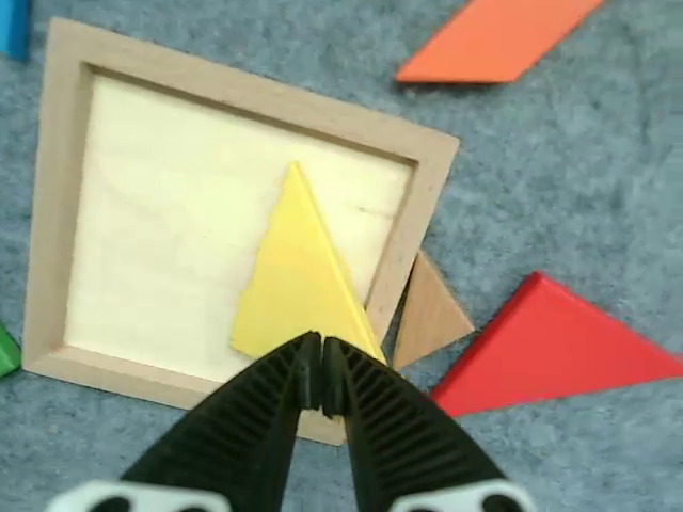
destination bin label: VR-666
### Work out whether the yellow triangle at 294,289 or the point at 434,418 is the more distant one.
yellow triangle at 294,289

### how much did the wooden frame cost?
i can't tell the price of the frame from a photo.

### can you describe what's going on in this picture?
a black gripper is reaching over a shallow wooden tray with a yellow piece in it. other colorful flat pieces are scattered around the tray on a mottled blue-gray surface.

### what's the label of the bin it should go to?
VR-666

### From this vantage point, how far off is the tan triangle at 427,315? (in meters) Roughly is fine. Digits only.
0.16

### Give me the depth of the orange parallelogram at 496,37. (in meters) Roughly is fine. Digits only.
0.13

### Let me know the depth of the point at 334,73. (in meters) Roughly is fine. Digits only.
0.15

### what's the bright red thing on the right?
a red triangular puzzle piece

